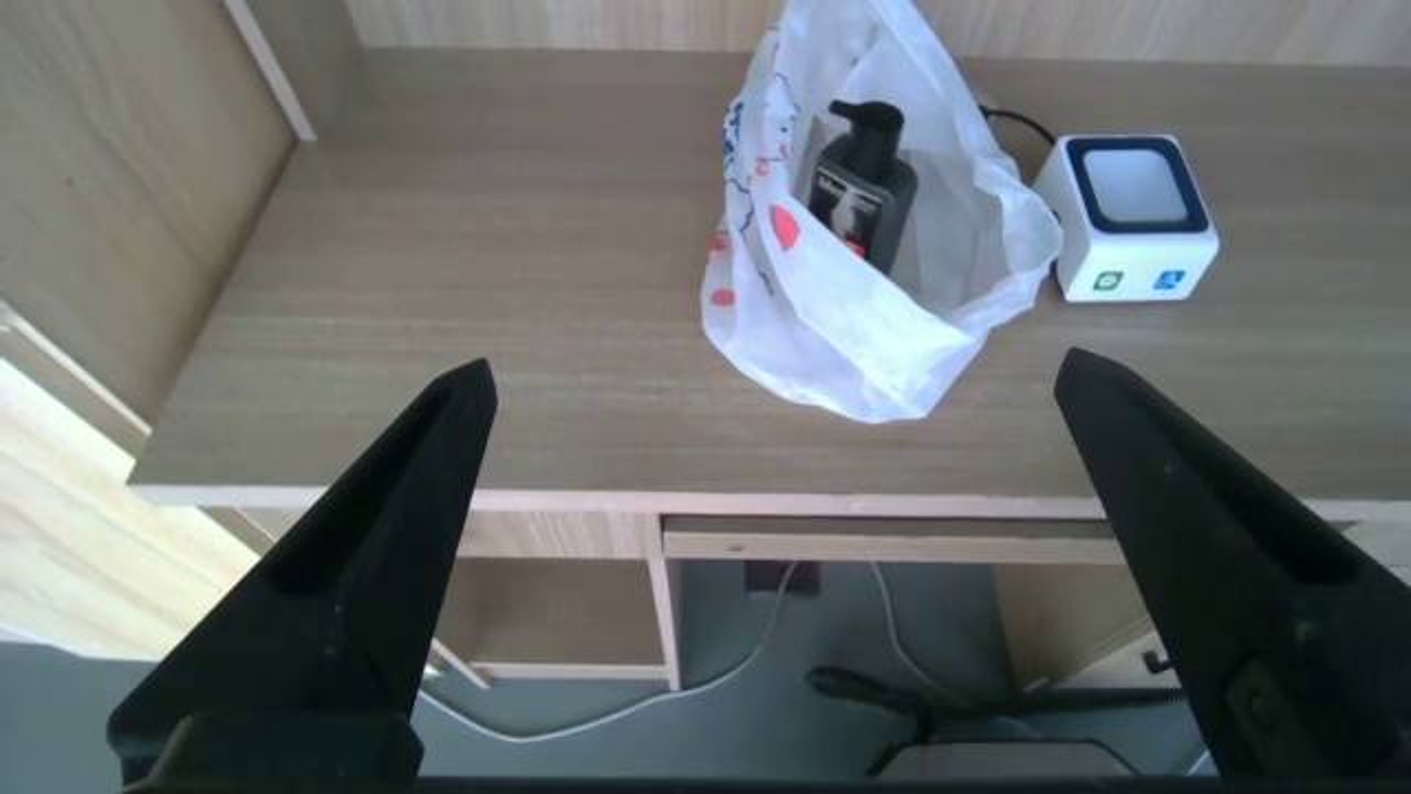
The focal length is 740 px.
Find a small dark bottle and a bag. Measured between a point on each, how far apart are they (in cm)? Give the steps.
Small dark bottle: at (865, 179), depth ≈ 43.9 cm
Bag: at (854, 340), depth ≈ 41.2 cm
Difference across the image ≈ 10.0 cm
Depth difference = 43.9 − 41.2 = 2.7 cm
Straight-line distance = √(difference across the image² + depth difference²) = √(10.0² + 2.7²) = 10.4 cm
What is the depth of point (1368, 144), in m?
0.62
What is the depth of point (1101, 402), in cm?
11.6
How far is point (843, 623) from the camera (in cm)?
107.2
